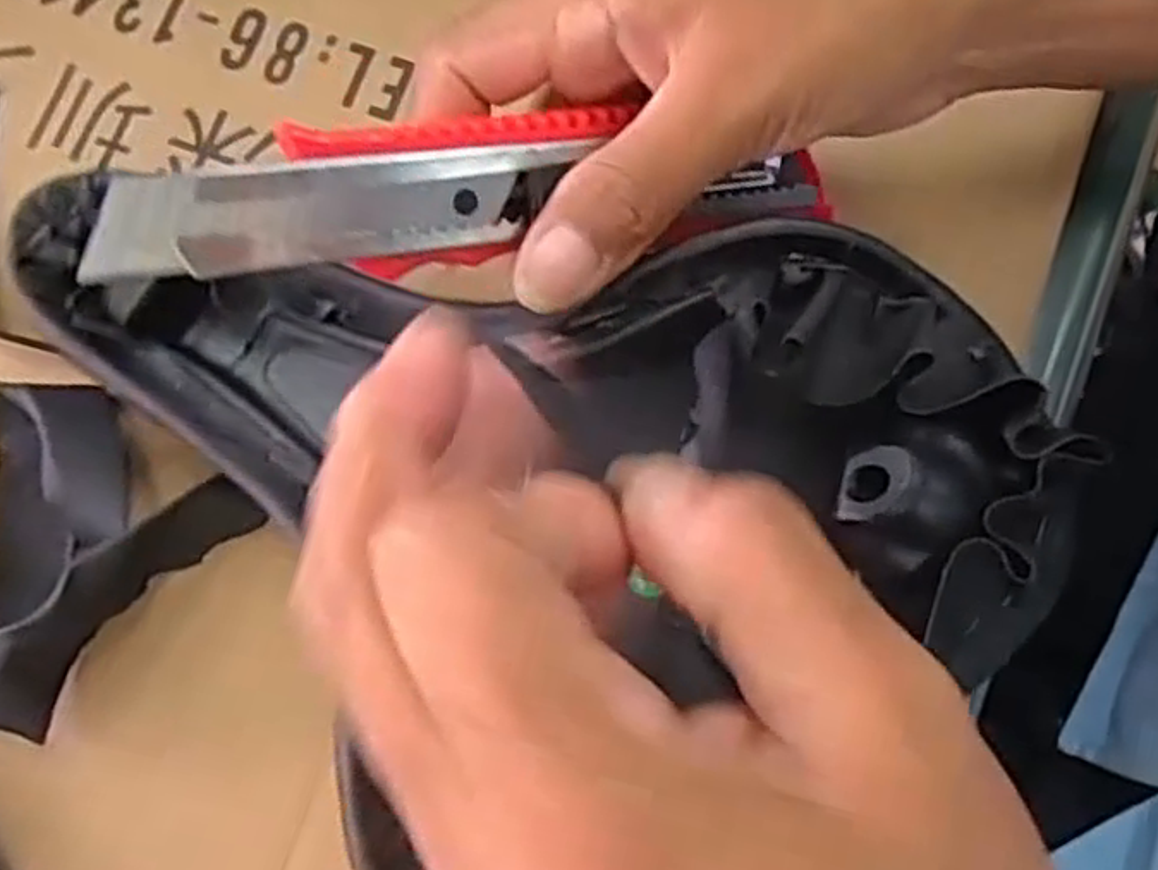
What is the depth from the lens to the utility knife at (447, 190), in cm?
22.0
